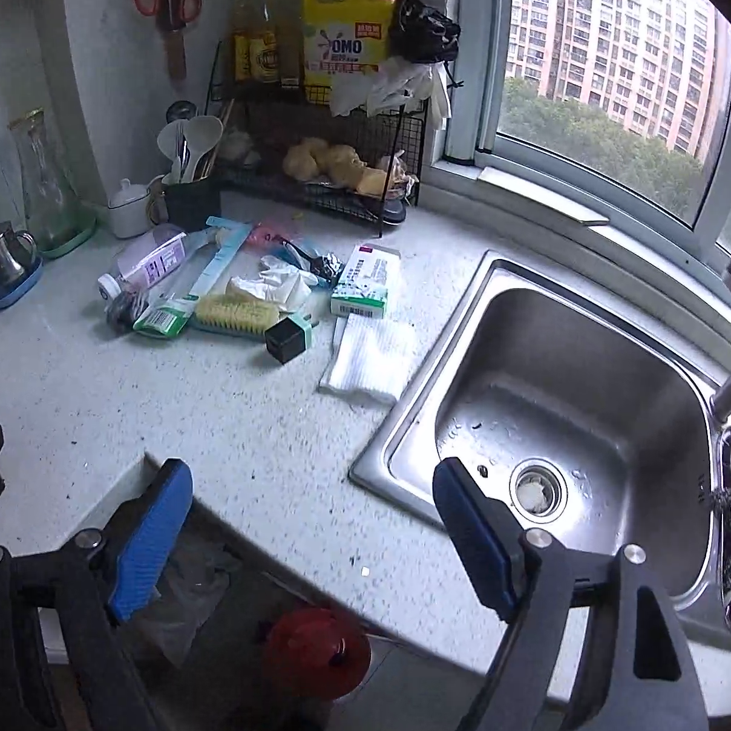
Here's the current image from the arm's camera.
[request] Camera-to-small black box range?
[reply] 32.7 centimetres or so.
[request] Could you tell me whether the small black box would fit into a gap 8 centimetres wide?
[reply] yes
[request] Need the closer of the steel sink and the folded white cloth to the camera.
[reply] Pretty sure it's the folded white cloth.
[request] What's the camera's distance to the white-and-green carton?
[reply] Somewhere near 37.9 centimetres.
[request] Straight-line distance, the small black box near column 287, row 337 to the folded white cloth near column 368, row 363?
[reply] It comes to 7.6 centimetres.
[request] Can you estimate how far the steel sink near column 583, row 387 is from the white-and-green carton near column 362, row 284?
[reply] approx 39.6 centimetres
